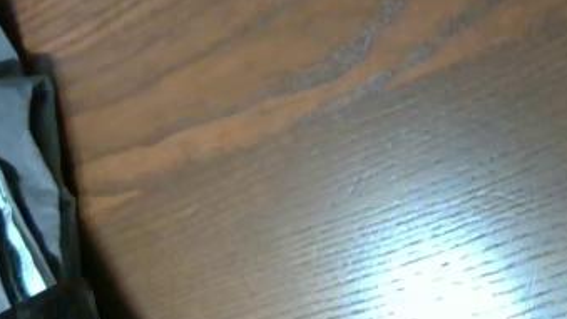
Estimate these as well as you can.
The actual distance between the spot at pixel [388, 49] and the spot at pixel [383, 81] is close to 1.4cm.
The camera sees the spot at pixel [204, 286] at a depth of 28.9cm.
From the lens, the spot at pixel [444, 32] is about 20.9cm away.
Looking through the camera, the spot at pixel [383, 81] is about 22.4cm away.
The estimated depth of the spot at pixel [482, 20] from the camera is 20.2cm.
